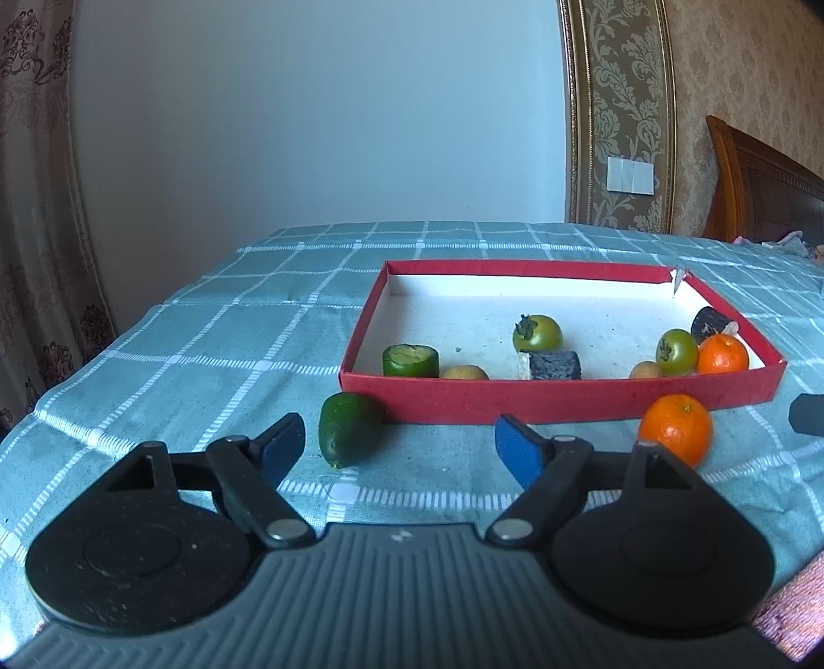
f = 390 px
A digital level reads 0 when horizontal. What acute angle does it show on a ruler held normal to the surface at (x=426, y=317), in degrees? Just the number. 89
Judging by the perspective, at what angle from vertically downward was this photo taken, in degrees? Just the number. 62
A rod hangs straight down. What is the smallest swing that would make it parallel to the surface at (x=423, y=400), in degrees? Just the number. 6
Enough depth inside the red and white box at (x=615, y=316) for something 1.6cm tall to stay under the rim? Yes.
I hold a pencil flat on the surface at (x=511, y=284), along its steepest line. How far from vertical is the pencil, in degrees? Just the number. 28
